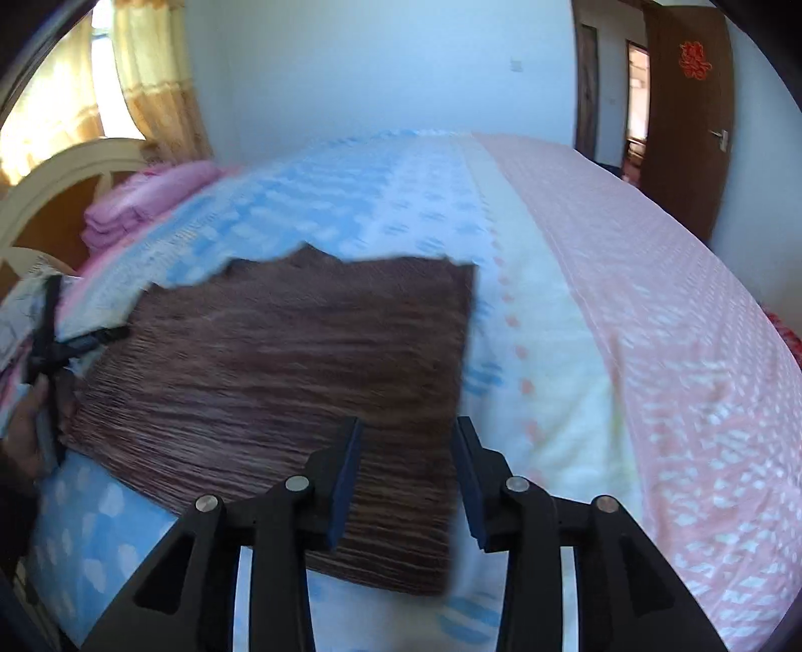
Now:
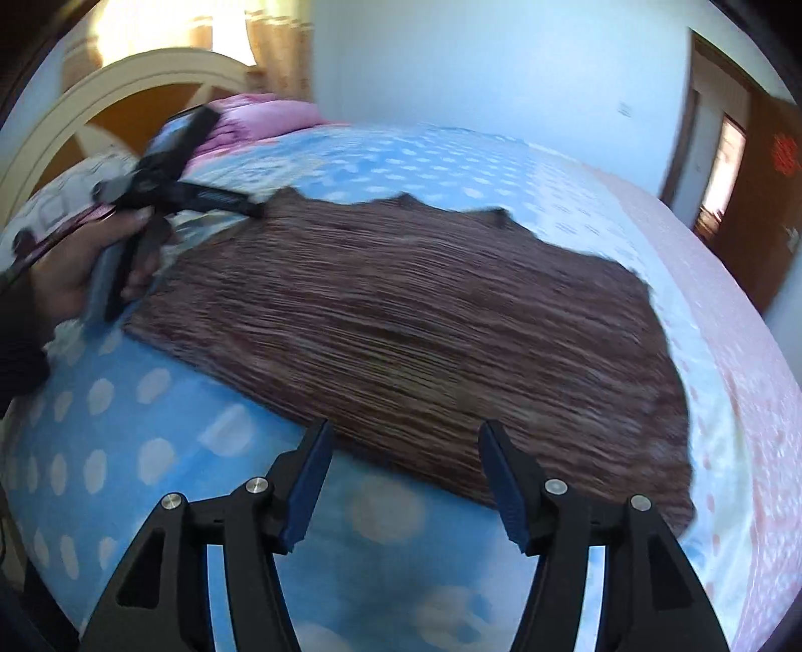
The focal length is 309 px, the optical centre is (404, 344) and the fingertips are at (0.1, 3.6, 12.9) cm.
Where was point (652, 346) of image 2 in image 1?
[430, 353]
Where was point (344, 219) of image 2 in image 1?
[180, 308]
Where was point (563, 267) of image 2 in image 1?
[347, 288]
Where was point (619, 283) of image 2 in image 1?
[414, 281]
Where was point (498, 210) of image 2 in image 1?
[304, 247]
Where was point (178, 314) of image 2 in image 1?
[86, 426]
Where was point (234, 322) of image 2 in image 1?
[110, 425]
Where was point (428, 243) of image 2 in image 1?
[223, 316]
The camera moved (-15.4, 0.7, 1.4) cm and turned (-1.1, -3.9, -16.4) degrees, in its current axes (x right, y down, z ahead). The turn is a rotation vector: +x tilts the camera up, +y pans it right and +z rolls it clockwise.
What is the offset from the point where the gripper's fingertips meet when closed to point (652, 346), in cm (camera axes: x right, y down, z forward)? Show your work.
Same point in image 1: (430, 353)
Lens distortion: too large to triangulate
Estimated depth ≈ 17.6 cm
Right of the camera ≈ 18.6 cm
Down from the camera ≈ 0.2 cm
From the fingertips = (right, down, depth) - fingertips = (18.6, 0.2, 17.6) - (0.1, 3.6, 12.9) = (18.5, -3.4, 4.7) cm
If I closed now, would that point be between the fingertips? no
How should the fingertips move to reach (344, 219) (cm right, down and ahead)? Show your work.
Same point in image 1: (180, 308)
Lens distortion: too large to triangulate
Estimated depth ≈ 28.6 cm
Right of the camera ≈ -6.0 cm
Down from the camera ≈ -12.5 cm
From the fingertips = (right, down, depth) - fingertips = (-6.0, -12.5, 28.6) - (0.1, 3.6, 12.9) = (-6.1, -16.1, 15.7) cm
If I closed now, would that point be between the fingertips? no
